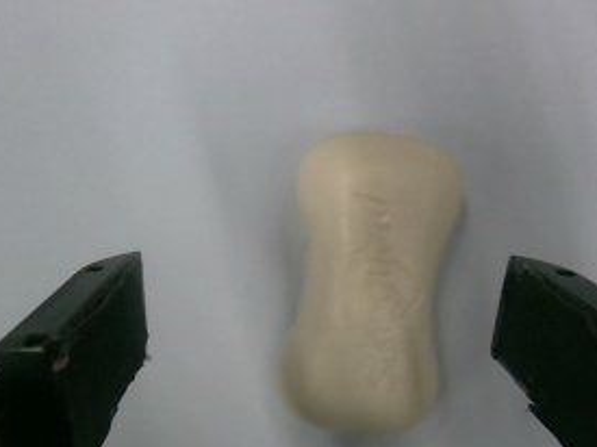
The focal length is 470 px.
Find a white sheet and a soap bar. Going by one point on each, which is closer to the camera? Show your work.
White sheet: at (140, 107), depth ≈ 16.7 cm
Soap bar: at (376, 283), depth ≈ 13.8 cm
Comparison: 13.8 < 16.7
Closer: soap bar
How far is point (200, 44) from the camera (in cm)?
16.5
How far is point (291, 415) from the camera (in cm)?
17.6
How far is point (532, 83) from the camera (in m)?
0.165
